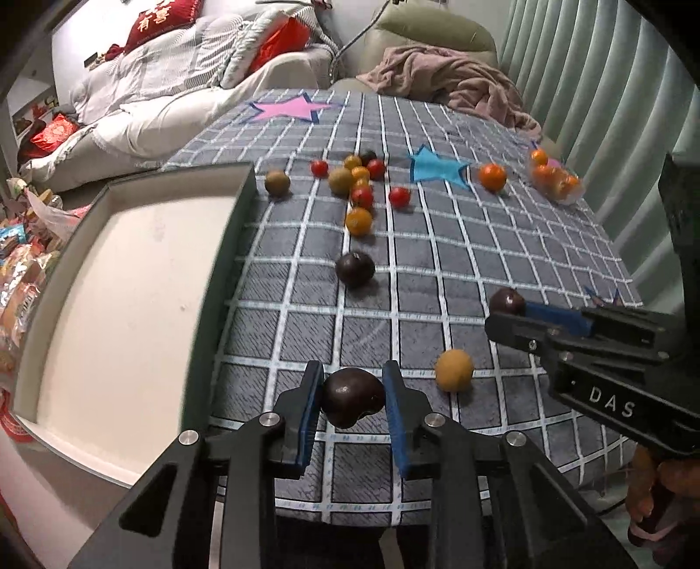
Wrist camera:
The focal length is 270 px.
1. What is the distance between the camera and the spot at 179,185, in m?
Approx. 0.240m.
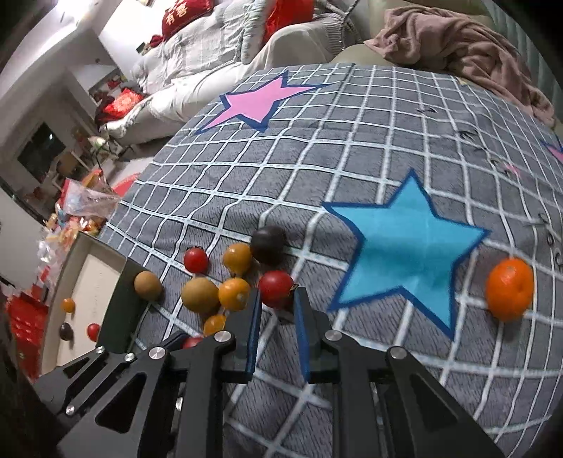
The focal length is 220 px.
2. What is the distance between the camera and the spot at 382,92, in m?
Approx. 0.225m.
